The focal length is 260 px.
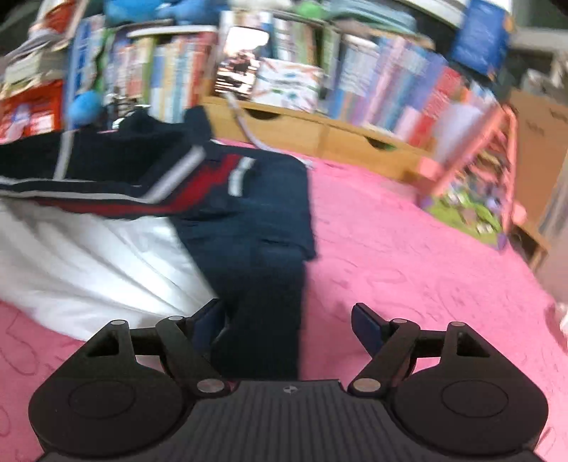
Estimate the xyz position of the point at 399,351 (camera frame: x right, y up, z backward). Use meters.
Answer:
(0.033, -0.032, -0.071)

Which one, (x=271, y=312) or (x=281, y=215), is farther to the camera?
(x=281, y=215)

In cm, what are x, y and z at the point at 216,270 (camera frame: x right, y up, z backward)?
(-4.9, -1.7, -17.4)

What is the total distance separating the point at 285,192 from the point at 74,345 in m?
0.24

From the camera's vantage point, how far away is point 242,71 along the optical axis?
17.30 inches

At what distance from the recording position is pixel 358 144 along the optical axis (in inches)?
18.71

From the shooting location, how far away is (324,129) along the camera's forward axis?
1.527 ft

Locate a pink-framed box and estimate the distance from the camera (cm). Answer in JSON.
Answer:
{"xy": [472, 185], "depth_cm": 35.0}

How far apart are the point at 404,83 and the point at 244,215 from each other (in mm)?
464

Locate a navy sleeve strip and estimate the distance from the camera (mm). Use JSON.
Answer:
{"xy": [262, 302], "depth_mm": 159}

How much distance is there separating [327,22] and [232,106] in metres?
0.28

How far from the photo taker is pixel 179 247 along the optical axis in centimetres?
18.7

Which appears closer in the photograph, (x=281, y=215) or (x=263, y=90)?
(x=281, y=215)

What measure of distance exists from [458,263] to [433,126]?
0.35m

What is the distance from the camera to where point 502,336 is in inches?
7.61

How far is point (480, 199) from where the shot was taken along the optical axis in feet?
1.15

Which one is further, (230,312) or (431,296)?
(431,296)

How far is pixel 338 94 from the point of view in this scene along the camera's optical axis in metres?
0.45

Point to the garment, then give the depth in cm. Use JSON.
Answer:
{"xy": [248, 220], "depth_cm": 22.6}

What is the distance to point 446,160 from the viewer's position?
41.4 centimetres
